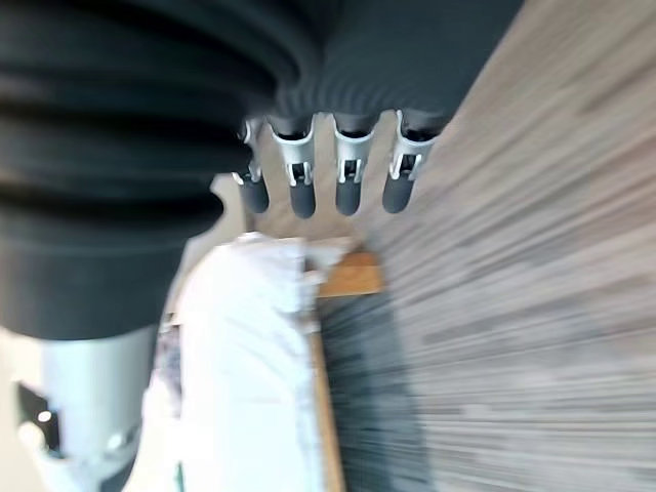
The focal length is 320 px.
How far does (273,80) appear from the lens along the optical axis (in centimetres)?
7.0

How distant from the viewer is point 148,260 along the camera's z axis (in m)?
0.090

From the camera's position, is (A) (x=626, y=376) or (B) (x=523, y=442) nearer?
(A) (x=626, y=376)

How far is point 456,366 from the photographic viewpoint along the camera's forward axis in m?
0.826

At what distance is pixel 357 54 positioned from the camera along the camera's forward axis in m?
0.070

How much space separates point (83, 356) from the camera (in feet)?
0.343

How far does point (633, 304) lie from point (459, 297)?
317 mm

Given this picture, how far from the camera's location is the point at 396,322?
39.19 inches

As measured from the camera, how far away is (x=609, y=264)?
0.559 metres

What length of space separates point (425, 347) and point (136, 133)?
0.949 m

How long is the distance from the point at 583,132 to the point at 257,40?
0.715 meters

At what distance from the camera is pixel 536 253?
2.137 feet

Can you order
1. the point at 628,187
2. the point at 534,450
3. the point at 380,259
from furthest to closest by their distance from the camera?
the point at 380,259 → the point at 534,450 → the point at 628,187

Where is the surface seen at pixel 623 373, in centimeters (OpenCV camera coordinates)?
(53.7, 19.4, 55.4)

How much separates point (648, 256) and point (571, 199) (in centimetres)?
14.7

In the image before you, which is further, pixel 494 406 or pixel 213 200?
pixel 494 406

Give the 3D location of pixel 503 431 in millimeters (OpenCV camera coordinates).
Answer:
(434, 385, 737)

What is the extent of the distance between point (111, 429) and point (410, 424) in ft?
3.252

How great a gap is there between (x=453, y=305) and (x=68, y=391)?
32.86 inches

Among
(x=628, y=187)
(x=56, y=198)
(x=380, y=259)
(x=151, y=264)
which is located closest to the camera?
(x=56, y=198)

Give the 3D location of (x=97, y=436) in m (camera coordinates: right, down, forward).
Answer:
(-0.102, 0.083, 0.154)

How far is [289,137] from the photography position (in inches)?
5.16

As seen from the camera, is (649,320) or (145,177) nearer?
(145,177)
